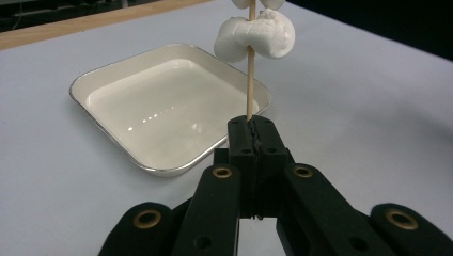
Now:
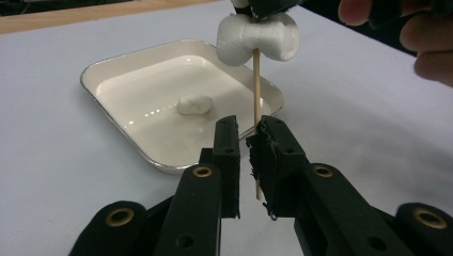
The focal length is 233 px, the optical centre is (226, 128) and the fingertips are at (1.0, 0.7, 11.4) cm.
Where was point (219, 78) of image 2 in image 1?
[208, 80]
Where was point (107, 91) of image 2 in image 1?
[97, 100]
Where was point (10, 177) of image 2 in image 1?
[6, 191]
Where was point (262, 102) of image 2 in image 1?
[254, 102]
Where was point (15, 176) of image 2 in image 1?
[11, 189]
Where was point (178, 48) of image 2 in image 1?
[166, 53]
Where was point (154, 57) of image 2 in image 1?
[142, 63]
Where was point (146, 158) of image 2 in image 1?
[138, 164]
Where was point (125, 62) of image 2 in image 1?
[114, 71]
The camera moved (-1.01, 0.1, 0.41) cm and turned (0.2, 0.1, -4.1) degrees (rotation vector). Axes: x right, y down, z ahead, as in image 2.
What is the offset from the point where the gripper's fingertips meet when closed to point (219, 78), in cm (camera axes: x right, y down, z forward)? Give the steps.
Same point in image 1: (208, 80)
Lens distortion: small
With the camera's turn undone = (208, 80) rotated by (-0.2, -0.1, 4.1) degrees = (211, 80)
Parallax in x = 211 - 219 = -8 px, too small to triangulate
Depth by eye ~ 26.5 cm
Right of the camera = (x - centre x) * depth / focal length = (219 - 226) * 26.5 / 233 = -0.8 cm
Down from the camera = (y - centre y) * depth / focal length = (78 - 128) * 26.5 / 233 = -5.7 cm
From the fingertips = (right, down, depth) - fingertips = (-0.8, -5.7, 26.5) - (1.0, 0.7, 11.4) = (-1.8, -6.4, 15.1) cm
Between the fingers? no
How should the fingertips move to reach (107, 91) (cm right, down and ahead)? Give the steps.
Same point in image 1: (97, 100)
Lens distortion: small
With the camera's turn undone = (97, 100) rotated by (-0.2, -0.1, 4.1) degrees = (99, 92)
Parallax in x = 99 - 107 = -8 px, too small to triangulate
Depth by eye ~ 22.1 cm
Right of the camera = (x - centre x) * depth / focal length = (107 - 226) * 22.1 / 233 = -11.3 cm
Down from the camera = (y - centre y) * depth / focal length = (91 - 128) * 22.1 / 233 = -3.5 cm
From the fingertips = (right, down, depth) - fingertips = (-11.3, -3.5, 22.1) - (1.0, 0.7, 11.4) = (-12.3, -4.2, 10.7) cm
Between the fingers? no
